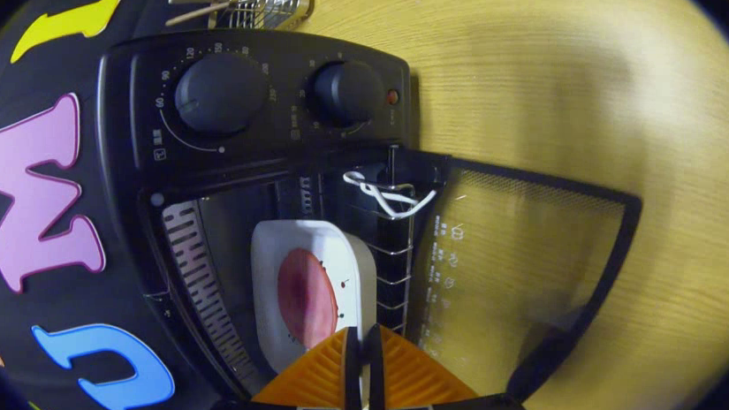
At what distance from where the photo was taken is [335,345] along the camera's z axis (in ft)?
0.401

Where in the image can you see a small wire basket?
(262, 0)

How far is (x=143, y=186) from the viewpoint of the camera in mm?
76

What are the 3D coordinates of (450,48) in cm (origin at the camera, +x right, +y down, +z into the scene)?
(5.8, -12.2, 15.8)

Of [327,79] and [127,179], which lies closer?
[127,179]

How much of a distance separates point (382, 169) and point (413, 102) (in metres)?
0.068

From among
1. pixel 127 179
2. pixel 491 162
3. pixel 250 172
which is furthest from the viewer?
pixel 491 162

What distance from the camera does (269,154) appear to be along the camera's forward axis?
110mm

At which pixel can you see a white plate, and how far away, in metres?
[315,242], 0.179 metres

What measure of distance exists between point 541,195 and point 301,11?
0.300m

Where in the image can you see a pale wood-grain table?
[589,79]

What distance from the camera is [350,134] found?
138mm

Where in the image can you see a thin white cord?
[388, 201]

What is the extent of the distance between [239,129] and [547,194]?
0.520 feet

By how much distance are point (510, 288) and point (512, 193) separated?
0.232ft

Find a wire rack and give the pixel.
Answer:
(398,264)

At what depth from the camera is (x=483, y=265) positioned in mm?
171

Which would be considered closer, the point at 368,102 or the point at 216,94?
the point at 216,94

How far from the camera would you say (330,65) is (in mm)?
118

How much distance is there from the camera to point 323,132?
0.417 ft

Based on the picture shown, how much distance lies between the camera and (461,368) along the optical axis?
0.621ft

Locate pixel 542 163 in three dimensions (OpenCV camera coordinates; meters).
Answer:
(0.101, -0.027, 0.138)

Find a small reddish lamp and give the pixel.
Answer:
[393, 96]
